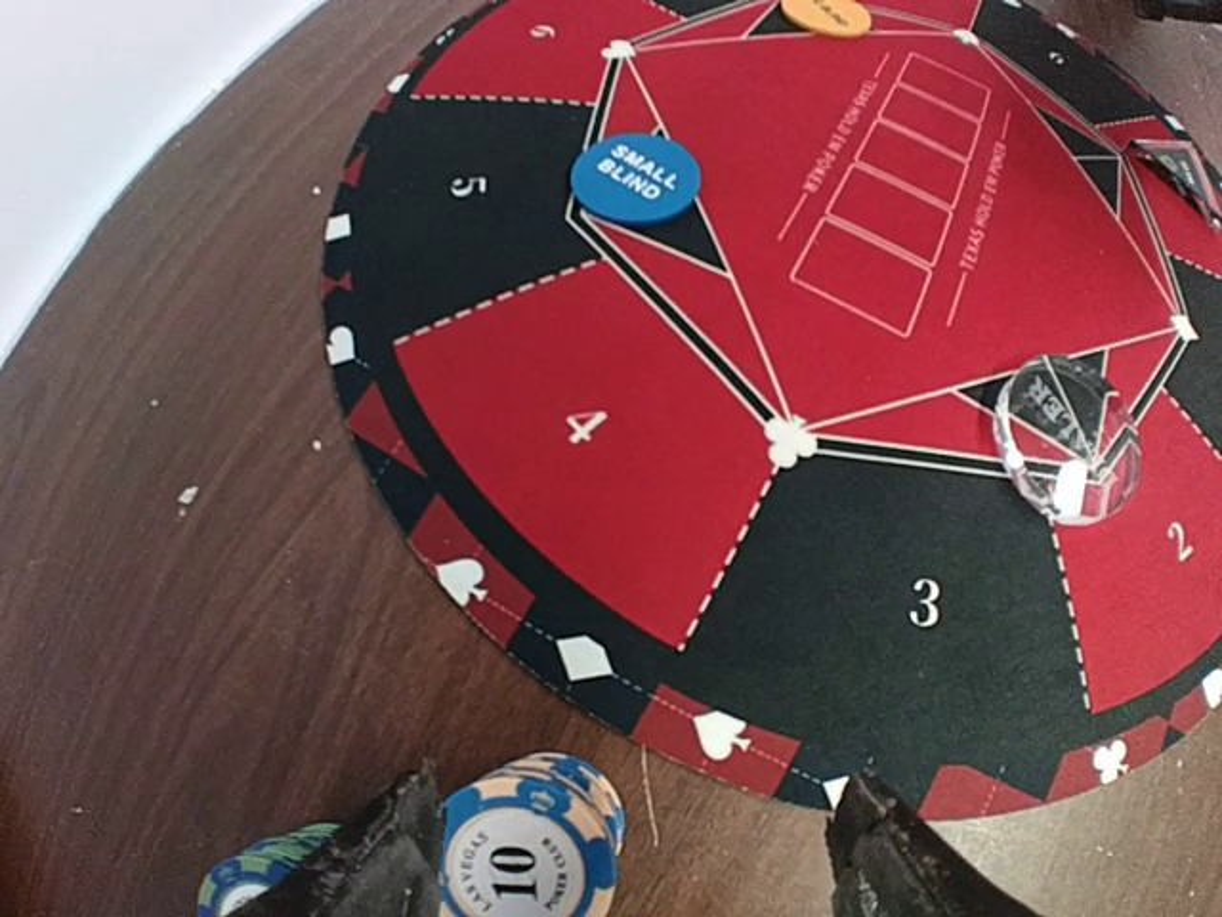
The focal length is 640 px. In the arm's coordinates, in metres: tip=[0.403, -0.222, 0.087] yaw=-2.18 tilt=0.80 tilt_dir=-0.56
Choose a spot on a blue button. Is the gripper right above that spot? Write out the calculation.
Blue button: at (634, 180)
Spot straight below the gripper: (647, 773)
Error right in the image ≈ -0.004 m
Error up in the image ≈ 0.200 m
Image right, in the arm's axes = (cos(yaw), sin(yaw)) = (cos(-2.18), sin(-2.18)) = (-0.572, -0.820)
Image up, in the arm's axes = (-sin(yaw), cos(yaw)) = (0.820, -0.572)
Move = error right · image right + error up · image up = -0.004 · (-0.572, -0.820) + 0.200 · (0.820, -0.572) = (0.166, -0.111) m
Goal = tip + move = (0.403, -0.222) + (0.166, -0.111) = (0.569, -0.333) m
Length of the move = √(0.166² + (-0.111)²) = 0.200 m
Lined up (within 0.02 m)? 0.200 ≥ 0.02, so no
